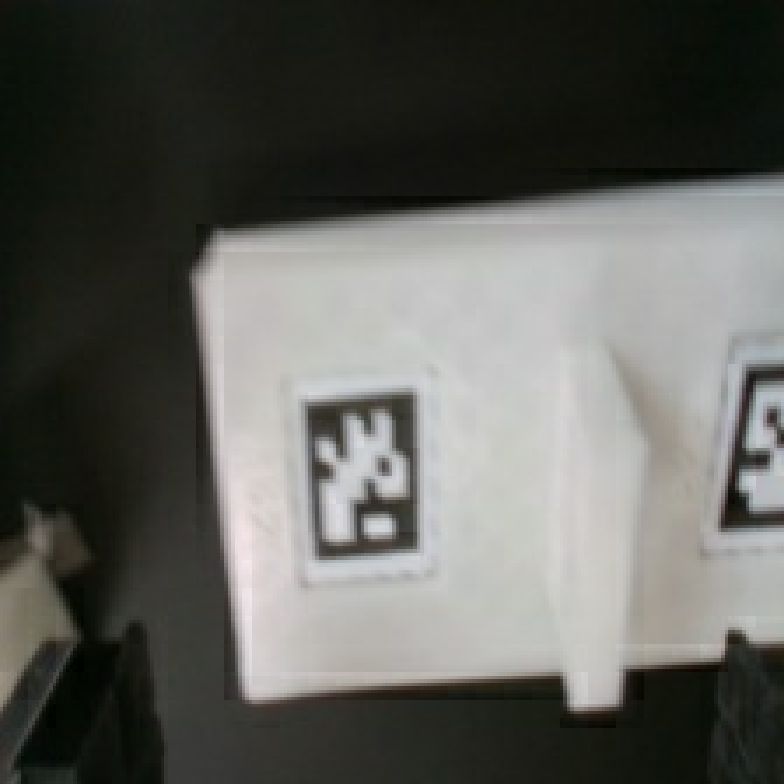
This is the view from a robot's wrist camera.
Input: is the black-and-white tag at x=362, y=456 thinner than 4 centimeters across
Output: yep
